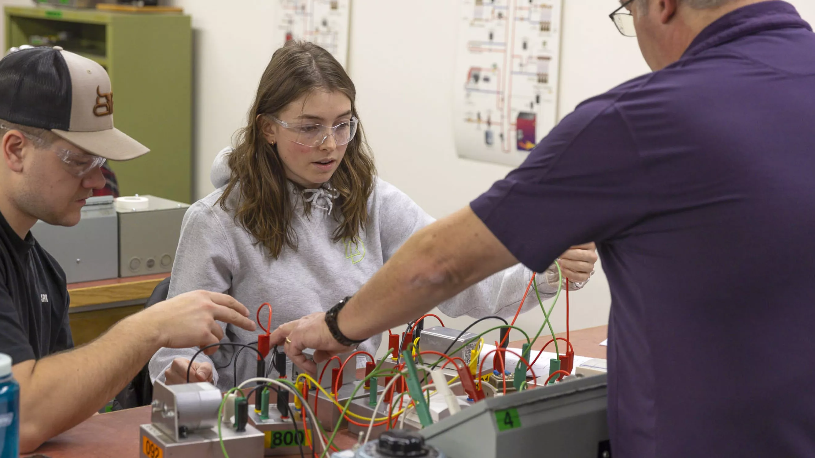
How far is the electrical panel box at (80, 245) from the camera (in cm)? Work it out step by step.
Opposite edges: (30, 230), (118, 229)
True size ≈ 27.3 cm
Apparent size = √((118 - 30)² + (230 - 229)²) = 88 px
Focal length ≈ 910 px
Depth = focal length × true size / apparent size = 910 × 27.3 / 88 = 282.3 cm
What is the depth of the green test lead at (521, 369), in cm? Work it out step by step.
Opposite edges: (524, 343), (518, 390)
True size ≈ 8.1 cm
Apparent size = √((524 - 518)² + (390 - 343)²) = 47 px
Depth = focal length × true size / apparent size = 910 × 8.1 / 47 = 156.8 cm
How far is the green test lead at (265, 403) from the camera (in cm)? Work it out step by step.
Opposite edges: (265, 387), (264, 419)
True size ≈ 5.0 cm
Apparent size = √((265 - 264)² + (419 - 387)²) = 32 px
Depth = focal length × true size / apparent size = 910 × 5.0 / 32 = 142.2 cm
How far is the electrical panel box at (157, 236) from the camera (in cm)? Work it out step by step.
Opposite edges: (150, 195), (150, 274)
True size ≈ 25.8 cm
Apparent size = 274 - 195 = 79 px
Depth = focal length × true size / apparent size = 910 × 25.8 / 79 = 297.2 cm
